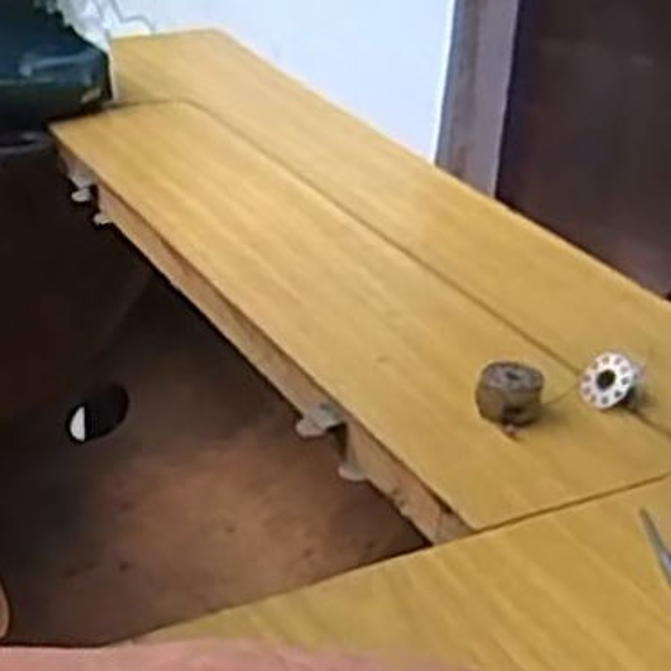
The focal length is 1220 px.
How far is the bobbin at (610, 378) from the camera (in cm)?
45.0
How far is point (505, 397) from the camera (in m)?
0.428
